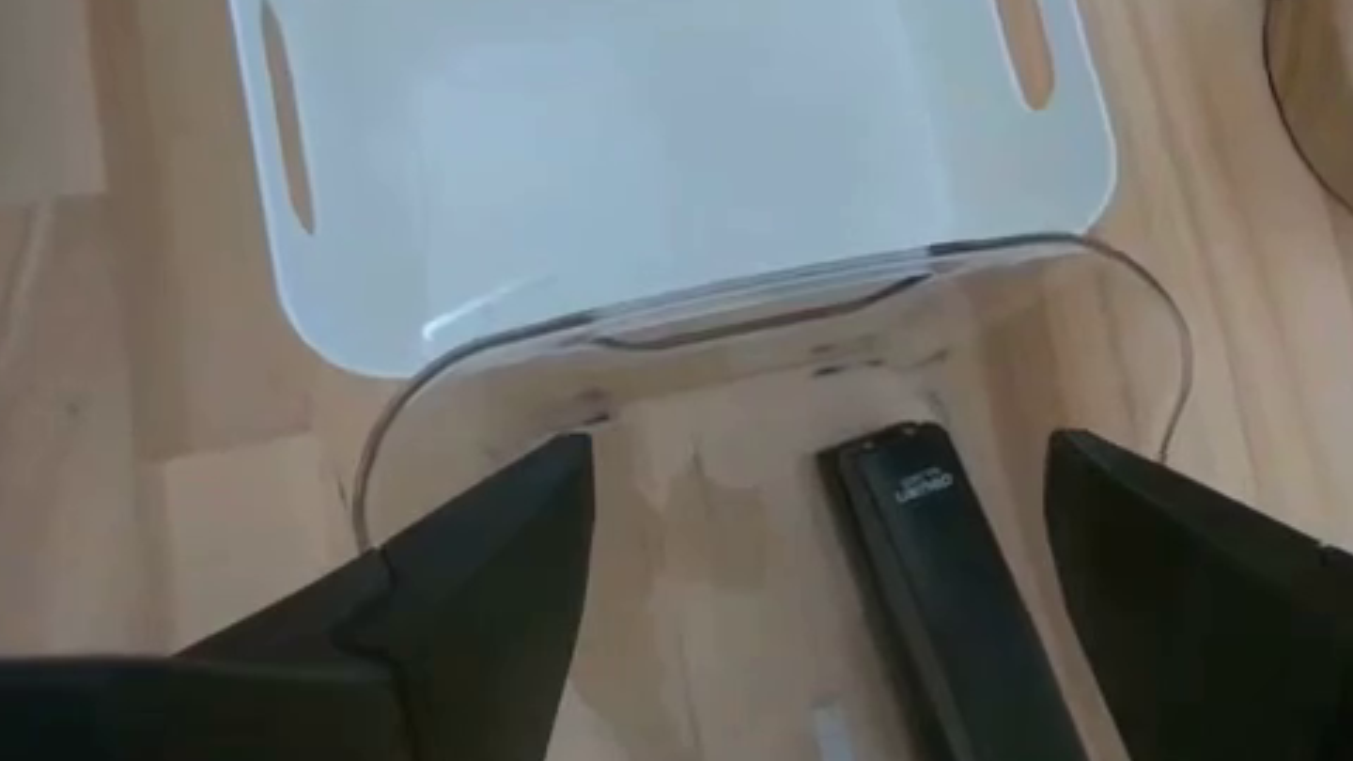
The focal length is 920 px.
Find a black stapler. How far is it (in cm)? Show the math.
Location: (934, 618)
Opposite edges: (892, 660), (1023, 609)
Span in the image = sqrt((1023 - 892)**2 + (660 - 609)**2) = 141 px
Real span ~ 3.9 cm
Depth = focal length * real span / span in the image = 920 * 3.9 / 141 = 25.4 cm
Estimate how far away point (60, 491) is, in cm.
24.6
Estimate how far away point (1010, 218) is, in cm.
25.8
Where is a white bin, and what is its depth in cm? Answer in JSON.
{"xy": [652, 69], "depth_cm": 28.6}
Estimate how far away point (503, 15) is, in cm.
28.0
